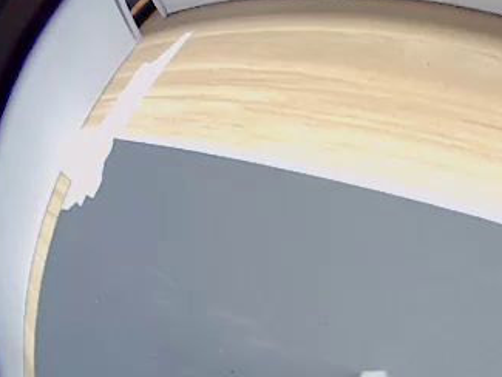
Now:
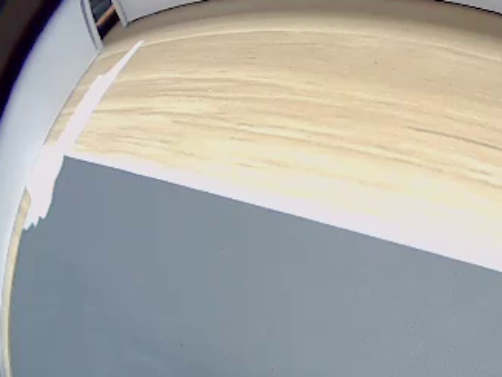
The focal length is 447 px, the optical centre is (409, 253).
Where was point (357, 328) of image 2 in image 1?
[426, 278]
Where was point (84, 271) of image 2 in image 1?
[150, 243]
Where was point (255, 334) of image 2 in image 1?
[338, 286]
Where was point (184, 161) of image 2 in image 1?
[259, 143]
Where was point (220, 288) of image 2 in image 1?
[303, 249]
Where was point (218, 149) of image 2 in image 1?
[293, 133]
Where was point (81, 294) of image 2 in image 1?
[146, 265]
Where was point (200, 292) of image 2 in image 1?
[284, 254]
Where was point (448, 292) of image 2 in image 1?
[497, 250]
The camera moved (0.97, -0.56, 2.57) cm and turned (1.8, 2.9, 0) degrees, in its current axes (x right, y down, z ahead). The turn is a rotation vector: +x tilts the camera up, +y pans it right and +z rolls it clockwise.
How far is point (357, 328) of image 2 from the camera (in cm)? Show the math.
Same point in image 1: (426, 278)
Lens distortion: small
With the camera's turn undone = (426, 278) rotated by (-1.8, -2.9, 0) degrees = (403, 292)
Parallax in x = 403 - 357 = 46 px
Pixels from centre = 403 - 409 = -6 px
Depth = (focal length · move right - pixels from centre · move ahead) / parallax = (447 · 0.97 - (-6) · 2.57) / 46 = (433.59 - (-15.42)) / 46 = 449.01 / 46 = 9.8 cm
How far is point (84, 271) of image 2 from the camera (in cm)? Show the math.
Same point in image 1: (150, 243)
Lens distortion: too large to triangulate
Depth ≈ 10.3 cm
